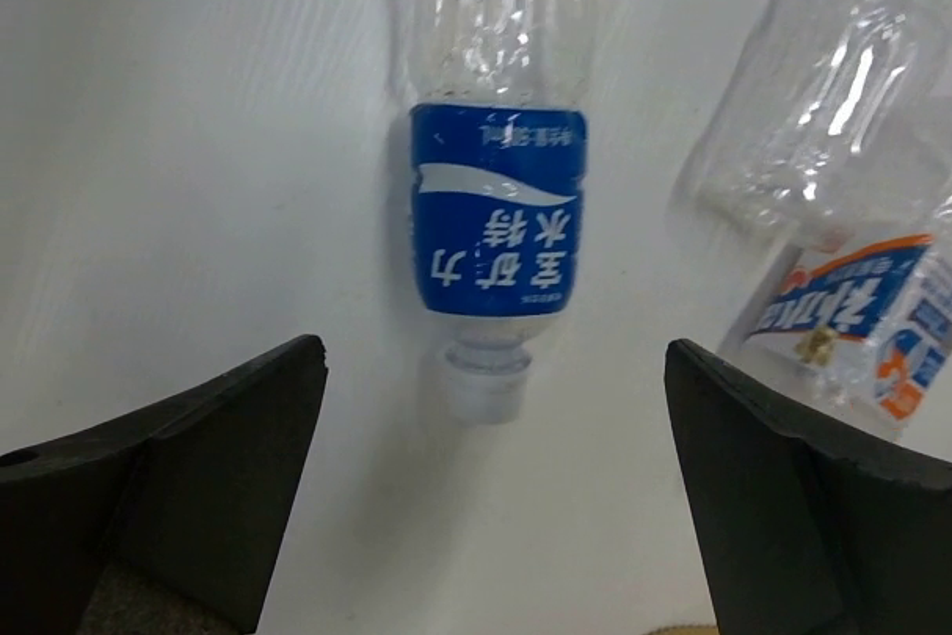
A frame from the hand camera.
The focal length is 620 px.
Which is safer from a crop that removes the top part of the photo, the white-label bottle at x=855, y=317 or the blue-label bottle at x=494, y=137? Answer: the white-label bottle
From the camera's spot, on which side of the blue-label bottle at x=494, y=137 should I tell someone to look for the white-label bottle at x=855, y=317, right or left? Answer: right
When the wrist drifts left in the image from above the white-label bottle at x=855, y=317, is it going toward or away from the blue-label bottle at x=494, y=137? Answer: toward
